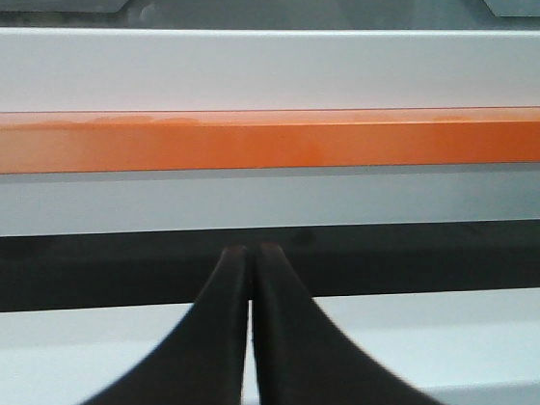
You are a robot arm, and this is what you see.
[request] For this image, determine the depth of the orange rail. Measure in inches.
[reply] 8.3
[request] Which way should you move, and how far in each direction, so you point directly at the orange rail? Measure in inches.
[reply] right 0.3, up 0.1
